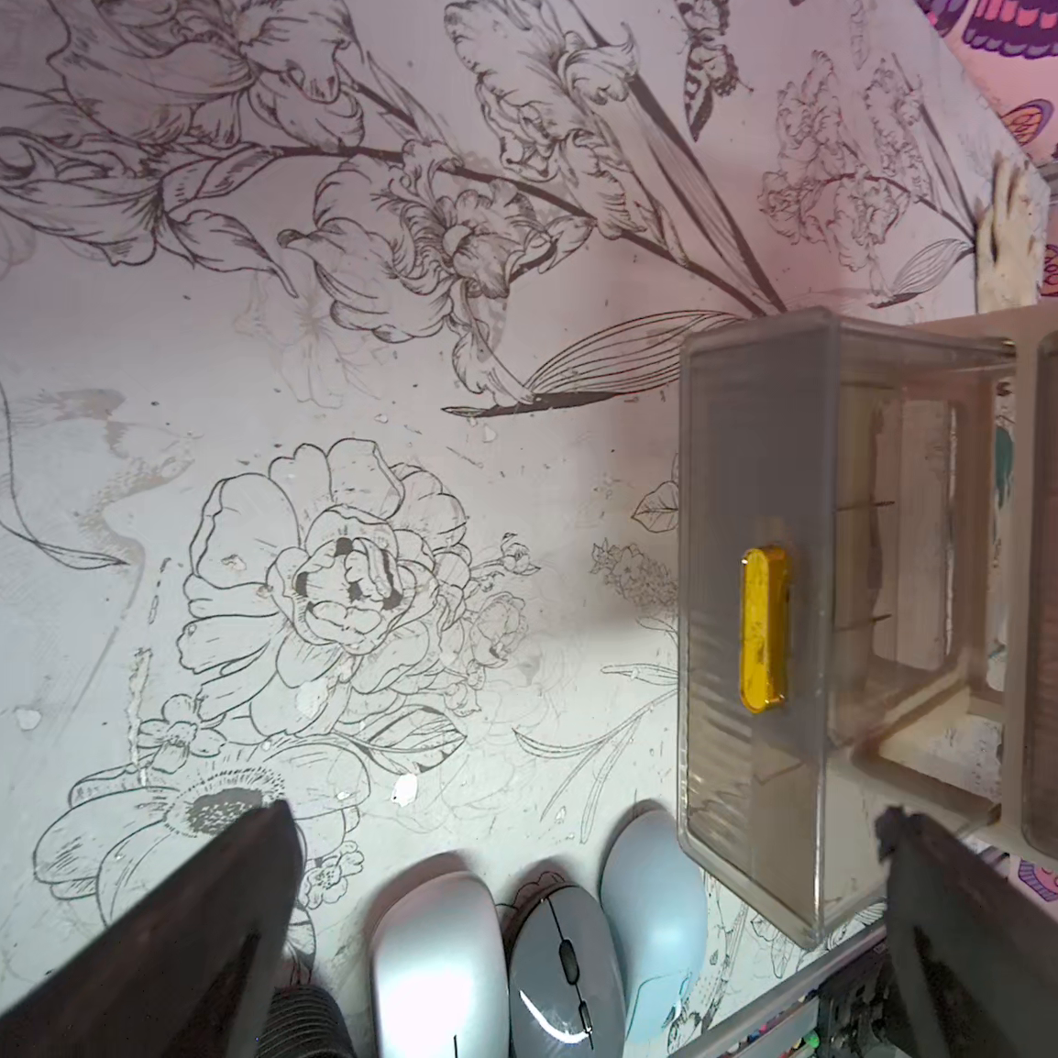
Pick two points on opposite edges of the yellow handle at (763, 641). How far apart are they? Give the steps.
Actual size ≈ 5.1 cm
Endpoints: (762, 711), (766, 548)
Size in pixels = √((766 - 762)² + (711 - 548)²) = 163 px
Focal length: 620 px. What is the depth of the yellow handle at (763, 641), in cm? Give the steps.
Distance = focal length × actual size / size in pixels = 620 × 5.1 / 163 = 19.4 cm
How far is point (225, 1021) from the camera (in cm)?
8.0
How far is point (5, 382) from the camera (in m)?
0.176
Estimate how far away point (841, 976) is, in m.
0.479
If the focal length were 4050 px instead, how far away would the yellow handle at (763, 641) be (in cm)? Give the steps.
Distance = focal length × actual size / size in pixels = 4050 × 5.1 / 163 = 126.7 cm
